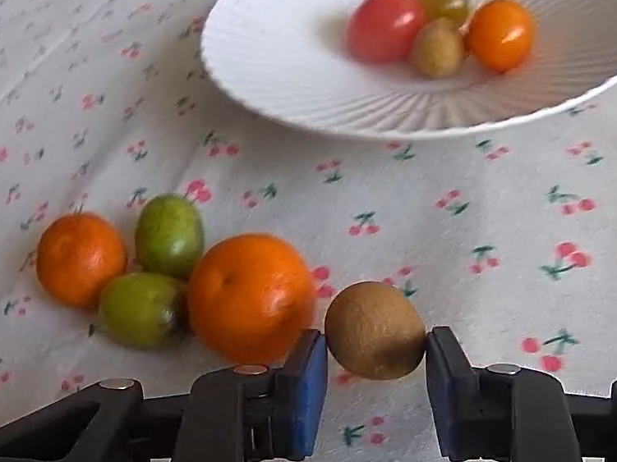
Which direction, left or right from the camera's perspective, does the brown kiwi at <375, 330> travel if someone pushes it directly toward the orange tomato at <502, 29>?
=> right
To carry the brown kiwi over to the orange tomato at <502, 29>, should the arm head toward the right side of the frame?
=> yes
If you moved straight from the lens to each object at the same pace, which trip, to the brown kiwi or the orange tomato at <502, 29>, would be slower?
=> the orange tomato
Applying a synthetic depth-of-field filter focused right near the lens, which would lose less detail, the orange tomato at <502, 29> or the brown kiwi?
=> the brown kiwi
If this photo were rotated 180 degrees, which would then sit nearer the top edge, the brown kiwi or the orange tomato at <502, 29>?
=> the brown kiwi
